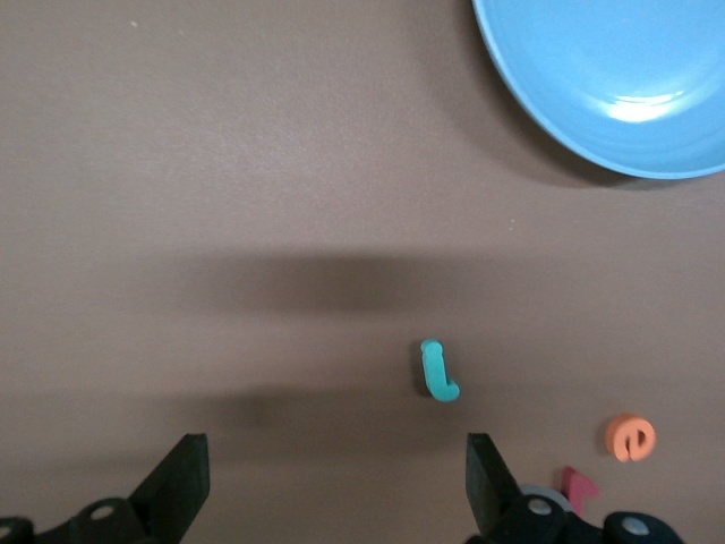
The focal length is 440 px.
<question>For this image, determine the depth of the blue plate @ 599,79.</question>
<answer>Its depth is about 21.5 cm.</answer>
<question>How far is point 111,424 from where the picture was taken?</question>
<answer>About 21.3 cm from the camera.</answer>
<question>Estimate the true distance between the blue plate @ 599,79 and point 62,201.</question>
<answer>It comes to 26.1 cm.</answer>
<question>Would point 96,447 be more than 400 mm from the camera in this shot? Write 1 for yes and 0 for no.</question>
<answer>0</answer>
